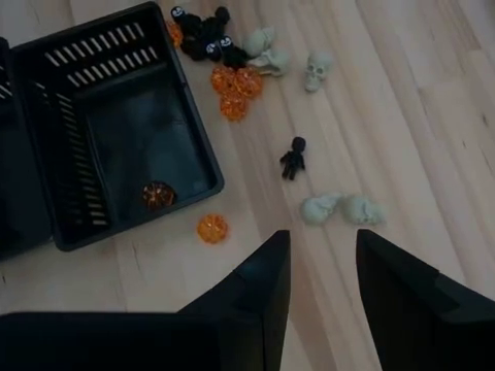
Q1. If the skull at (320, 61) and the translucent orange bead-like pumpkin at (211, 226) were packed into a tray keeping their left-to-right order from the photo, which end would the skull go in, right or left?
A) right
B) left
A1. A

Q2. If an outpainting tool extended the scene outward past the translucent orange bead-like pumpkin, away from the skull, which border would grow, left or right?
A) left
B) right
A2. A

